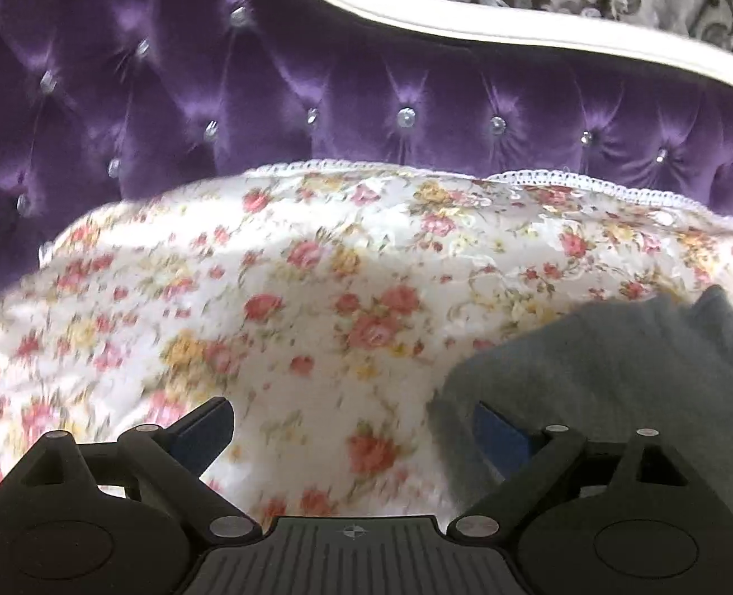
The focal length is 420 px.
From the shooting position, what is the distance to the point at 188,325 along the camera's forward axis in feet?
0.75

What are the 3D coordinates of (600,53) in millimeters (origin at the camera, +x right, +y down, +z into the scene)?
(230, -239, 307)

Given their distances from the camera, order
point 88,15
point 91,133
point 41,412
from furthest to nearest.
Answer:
point 91,133
point 88,15
point 41,412

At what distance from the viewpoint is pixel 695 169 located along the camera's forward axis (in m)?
0.33

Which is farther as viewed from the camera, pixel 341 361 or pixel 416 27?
pixel 416 27

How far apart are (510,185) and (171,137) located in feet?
1.04

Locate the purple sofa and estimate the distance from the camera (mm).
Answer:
[302,81], 339 mm

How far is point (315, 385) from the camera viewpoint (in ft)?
0.66

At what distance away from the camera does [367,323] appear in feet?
0.76

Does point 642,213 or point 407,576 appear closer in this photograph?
point 407,576

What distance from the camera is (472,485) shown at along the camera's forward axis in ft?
0.52

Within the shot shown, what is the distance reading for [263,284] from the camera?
256mm

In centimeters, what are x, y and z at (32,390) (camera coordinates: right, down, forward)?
(-20.1, 5.5, 18.5)

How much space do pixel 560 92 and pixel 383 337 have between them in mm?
298

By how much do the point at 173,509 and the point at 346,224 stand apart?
0.793ft

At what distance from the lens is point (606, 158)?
0.35 meters

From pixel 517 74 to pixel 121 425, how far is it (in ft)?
1.35

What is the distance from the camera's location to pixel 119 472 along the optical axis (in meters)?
0.08
